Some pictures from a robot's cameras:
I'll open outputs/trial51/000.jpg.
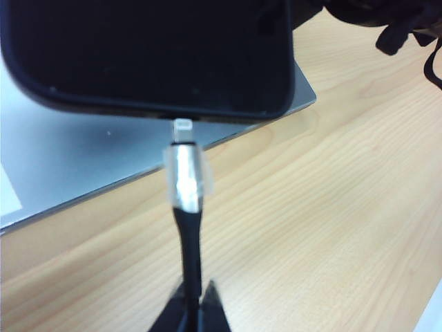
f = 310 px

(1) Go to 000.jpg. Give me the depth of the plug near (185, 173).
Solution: Maybe 7.4 centimetres.
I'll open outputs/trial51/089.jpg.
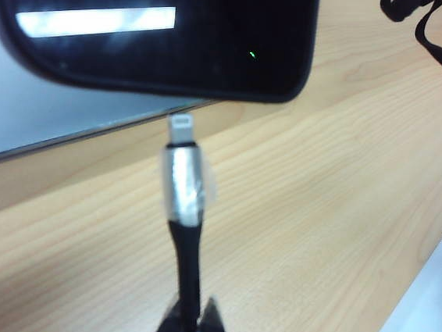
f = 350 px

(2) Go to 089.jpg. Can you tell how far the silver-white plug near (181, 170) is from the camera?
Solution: That's 7.7 centimetres.
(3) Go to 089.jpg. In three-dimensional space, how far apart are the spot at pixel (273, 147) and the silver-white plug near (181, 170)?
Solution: About 18.3 centimetres apart.
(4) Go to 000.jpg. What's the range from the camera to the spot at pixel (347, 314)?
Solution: About 22.0 centimetres from the camera.
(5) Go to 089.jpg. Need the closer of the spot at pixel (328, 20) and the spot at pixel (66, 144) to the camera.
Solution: The spot at pixel (66, 144).
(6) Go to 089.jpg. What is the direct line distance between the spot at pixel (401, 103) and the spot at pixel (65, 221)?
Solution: The distance is about 38.1 centimetres.
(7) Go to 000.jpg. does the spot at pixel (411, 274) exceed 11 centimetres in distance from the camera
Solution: yes
